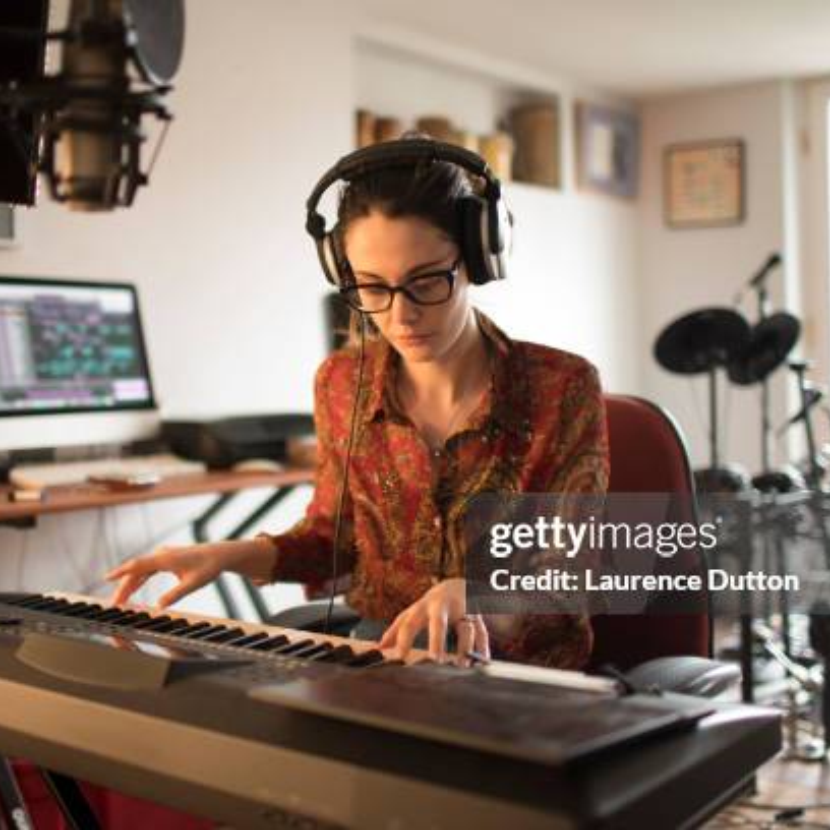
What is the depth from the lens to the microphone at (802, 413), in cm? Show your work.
Opposite edges: (813, 387), (784, 433)
True size parallel to the image plane ≈ 18.4 cm
Size in pixels = √((813 - 784)² + (433 - 387)²) = 54 px
Focal length ≈ 1140 px
Depth = focal length · true size / size in pixels = 1140 · 18.4 / 54 = 388.4 cm
